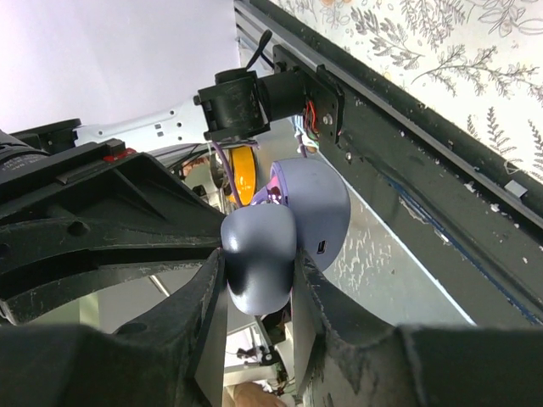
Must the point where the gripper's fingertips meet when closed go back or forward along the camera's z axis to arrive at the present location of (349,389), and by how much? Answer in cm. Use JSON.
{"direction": "back", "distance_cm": 9.5}

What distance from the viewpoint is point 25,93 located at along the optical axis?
0.65 m

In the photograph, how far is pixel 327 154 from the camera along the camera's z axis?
1.720 feet

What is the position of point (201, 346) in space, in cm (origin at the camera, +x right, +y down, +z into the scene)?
(-1.3, 2.7, 7.0)

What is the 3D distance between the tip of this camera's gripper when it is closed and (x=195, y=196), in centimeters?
7.8

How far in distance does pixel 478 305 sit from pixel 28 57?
75.7 centimetres

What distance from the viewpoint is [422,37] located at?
302mm

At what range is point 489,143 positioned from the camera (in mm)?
273

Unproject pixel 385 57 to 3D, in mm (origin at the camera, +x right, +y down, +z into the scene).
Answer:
(108, -139, 350)

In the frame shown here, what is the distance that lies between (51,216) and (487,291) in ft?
1.09

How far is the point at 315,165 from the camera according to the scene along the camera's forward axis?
135 mm

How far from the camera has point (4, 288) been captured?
17.5cm

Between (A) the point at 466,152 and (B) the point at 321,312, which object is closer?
(B) the point at 321,312

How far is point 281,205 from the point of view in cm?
12.5

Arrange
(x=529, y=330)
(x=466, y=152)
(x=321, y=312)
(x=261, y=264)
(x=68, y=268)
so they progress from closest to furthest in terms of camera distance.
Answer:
(x=529, y=330) < (x=321, y=312) < (x=261, y=264) < (x=68, y=268) < (x=466, y=152)

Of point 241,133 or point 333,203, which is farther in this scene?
point 241,133

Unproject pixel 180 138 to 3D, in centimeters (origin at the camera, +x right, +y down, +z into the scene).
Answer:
(-12.1, -8.6, 48.4)

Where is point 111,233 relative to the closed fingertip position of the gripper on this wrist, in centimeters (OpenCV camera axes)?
(-7.6, -0.5, 3.2)

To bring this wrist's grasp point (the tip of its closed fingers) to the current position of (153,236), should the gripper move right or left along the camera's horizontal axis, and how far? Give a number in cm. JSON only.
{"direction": "left", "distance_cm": 5.6}

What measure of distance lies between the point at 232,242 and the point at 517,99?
226 millimetres

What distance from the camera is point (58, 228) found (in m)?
0.17

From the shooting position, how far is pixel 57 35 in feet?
2.04

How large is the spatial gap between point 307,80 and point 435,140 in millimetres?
221

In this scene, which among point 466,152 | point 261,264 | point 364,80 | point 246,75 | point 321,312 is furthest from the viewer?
point 246,75

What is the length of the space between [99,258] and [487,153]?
27.9cm

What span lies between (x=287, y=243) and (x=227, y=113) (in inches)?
14.63

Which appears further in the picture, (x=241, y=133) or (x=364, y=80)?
(x=241, y=133)
